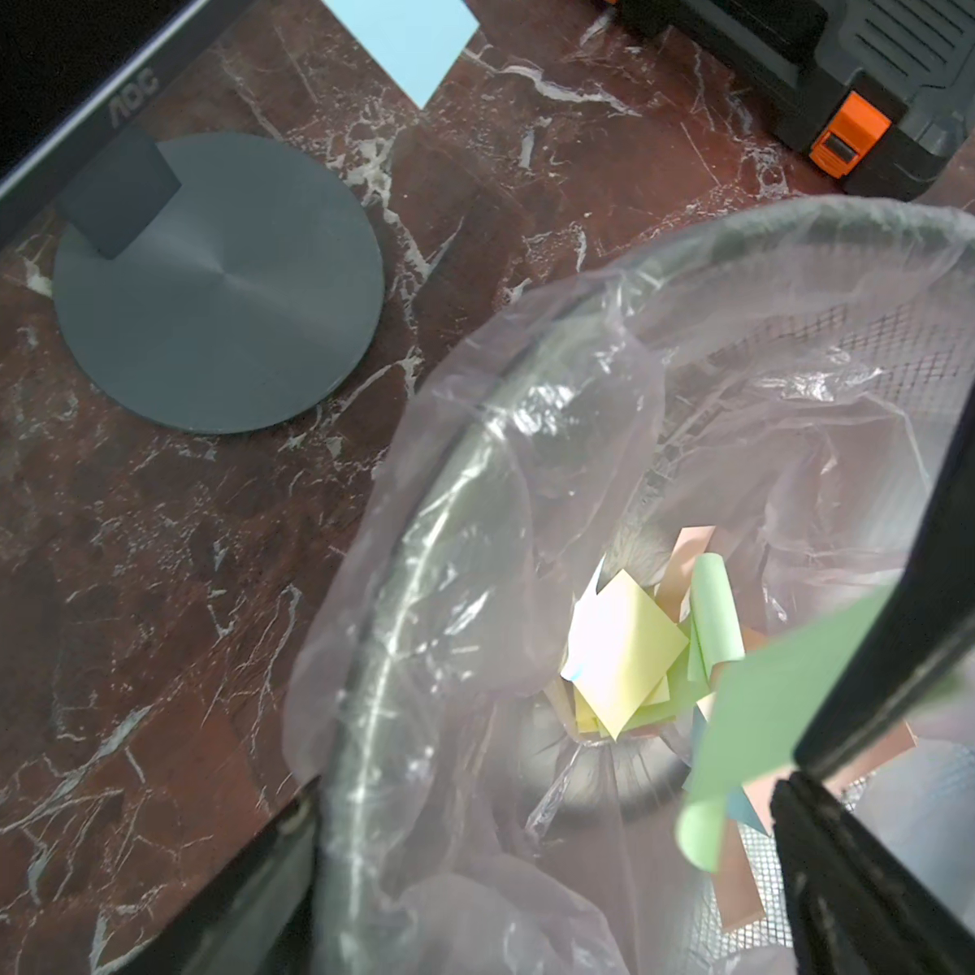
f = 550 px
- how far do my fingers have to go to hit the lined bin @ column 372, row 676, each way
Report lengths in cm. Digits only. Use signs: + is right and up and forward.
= (-3.0, +2.4, +0.2)
